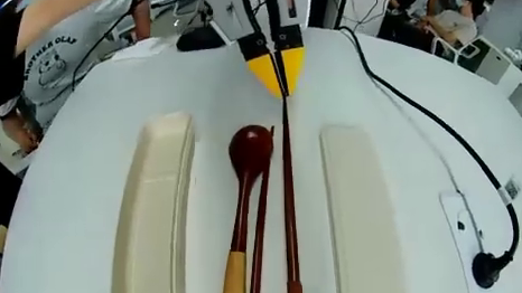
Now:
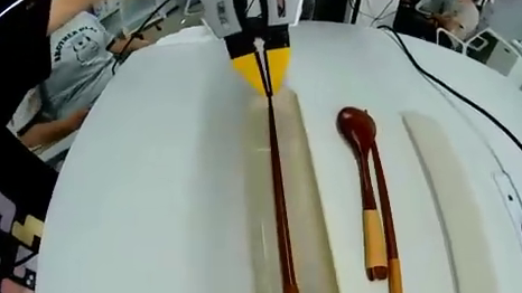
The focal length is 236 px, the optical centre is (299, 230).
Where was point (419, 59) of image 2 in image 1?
[372, 62]
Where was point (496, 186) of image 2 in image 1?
[442, 210]
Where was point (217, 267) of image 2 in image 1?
out of view
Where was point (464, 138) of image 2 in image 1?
[407, 151]
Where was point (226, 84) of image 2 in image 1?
[147, 106]
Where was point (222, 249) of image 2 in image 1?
[106, 281]
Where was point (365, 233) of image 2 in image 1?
[226, 279]
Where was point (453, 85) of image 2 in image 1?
[412, 90]
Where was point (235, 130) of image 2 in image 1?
[136, 159]
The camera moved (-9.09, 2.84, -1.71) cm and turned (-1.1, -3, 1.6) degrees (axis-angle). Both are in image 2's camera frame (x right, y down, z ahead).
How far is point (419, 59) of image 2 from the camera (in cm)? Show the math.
In image 1: (372, 62)
Lens distortion: too large to triangulate
Estimated depth ≈ 32.6 cm
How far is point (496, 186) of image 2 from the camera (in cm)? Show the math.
In image 1: (442, 210)
Lens distortion: too large to triangulate
Estimated depth ≈ 21.3 cm
